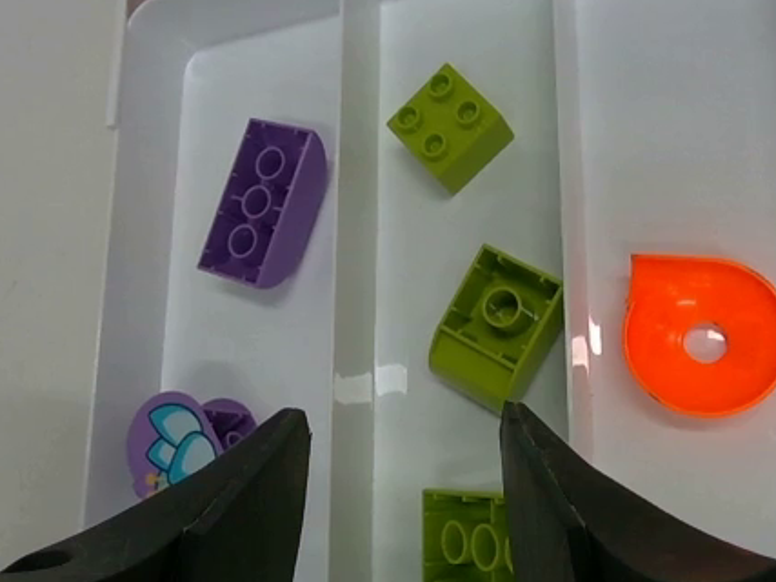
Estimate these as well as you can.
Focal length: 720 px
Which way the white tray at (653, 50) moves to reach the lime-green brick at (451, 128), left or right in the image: left.
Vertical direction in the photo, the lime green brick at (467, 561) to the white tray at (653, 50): up.
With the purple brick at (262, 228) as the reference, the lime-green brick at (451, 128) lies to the right in the picture.
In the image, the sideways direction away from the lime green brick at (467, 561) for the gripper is left.
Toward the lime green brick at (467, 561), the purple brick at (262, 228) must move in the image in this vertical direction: down.
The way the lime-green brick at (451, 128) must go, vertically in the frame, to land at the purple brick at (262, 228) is down.
